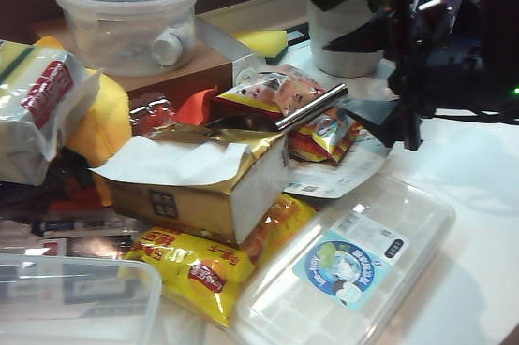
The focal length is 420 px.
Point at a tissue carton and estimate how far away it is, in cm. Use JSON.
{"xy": [222, 211], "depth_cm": 33.1}
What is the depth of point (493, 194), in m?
0.513
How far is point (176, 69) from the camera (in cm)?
51.8
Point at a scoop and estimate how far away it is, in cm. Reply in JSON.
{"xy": [247, 121], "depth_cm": 51.9}
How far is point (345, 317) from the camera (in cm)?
35.2
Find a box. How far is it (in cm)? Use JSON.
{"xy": [314, 311], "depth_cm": 35.4}
